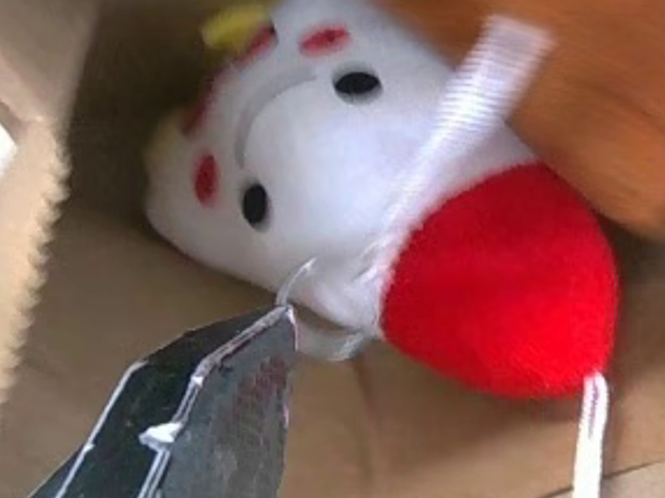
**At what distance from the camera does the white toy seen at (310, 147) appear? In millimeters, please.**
Roughly 156 millimeters.

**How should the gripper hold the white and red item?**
Squeeze its soft body gently and keep the jaws from snagging on the loose ribbon or cord.

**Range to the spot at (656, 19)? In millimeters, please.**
Roughly 134 millimeters.

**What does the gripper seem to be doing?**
Reaching for a plush toy

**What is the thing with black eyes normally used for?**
It is a soft toy or ornament, used for play or decoration.

